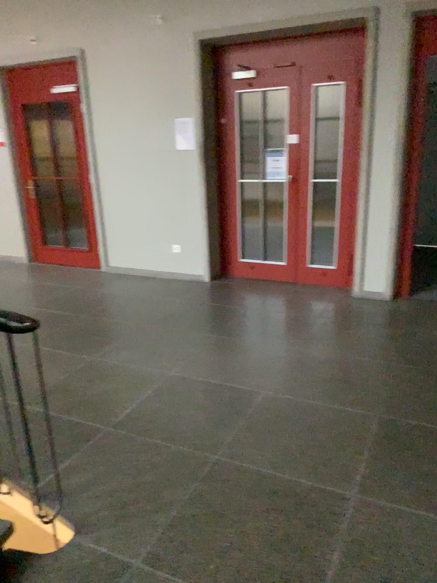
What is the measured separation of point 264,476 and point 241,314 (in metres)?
2.15

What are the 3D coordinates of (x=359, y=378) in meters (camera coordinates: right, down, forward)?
(0.92, 0.60, 3.10)

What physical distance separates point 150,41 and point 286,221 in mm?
2245

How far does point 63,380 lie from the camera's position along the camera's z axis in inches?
127

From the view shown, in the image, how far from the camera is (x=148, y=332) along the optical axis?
13.0 feet

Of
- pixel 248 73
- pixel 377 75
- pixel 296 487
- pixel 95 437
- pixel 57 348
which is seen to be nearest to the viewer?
pixel 296 487

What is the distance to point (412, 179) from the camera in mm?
4246

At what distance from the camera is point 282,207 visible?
4988 mm

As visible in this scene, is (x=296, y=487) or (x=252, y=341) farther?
(x=252, y=341)

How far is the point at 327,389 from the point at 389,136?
2.41 m

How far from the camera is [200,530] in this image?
1945 millimetres

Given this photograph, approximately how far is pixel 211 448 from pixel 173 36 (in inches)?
155

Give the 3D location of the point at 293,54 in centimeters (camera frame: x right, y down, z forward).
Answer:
(71, -216, 451)

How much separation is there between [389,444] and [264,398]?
2.53 feet

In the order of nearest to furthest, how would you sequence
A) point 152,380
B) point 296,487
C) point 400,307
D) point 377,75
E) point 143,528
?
point 143,528 → point 296,487 → point 152,380 → point 377,75 → point 400,307

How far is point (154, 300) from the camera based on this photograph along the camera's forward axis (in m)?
4.71

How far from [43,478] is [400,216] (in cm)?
357

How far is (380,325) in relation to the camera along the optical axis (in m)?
3.93

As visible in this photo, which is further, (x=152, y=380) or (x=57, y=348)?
(x=57, y=348)

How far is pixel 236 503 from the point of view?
2080 millimetres

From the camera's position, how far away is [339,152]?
180 inches

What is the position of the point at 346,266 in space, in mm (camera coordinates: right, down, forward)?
(1288, -187, 4820)

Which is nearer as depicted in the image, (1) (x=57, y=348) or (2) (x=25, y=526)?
(2) (x=25, y=526)
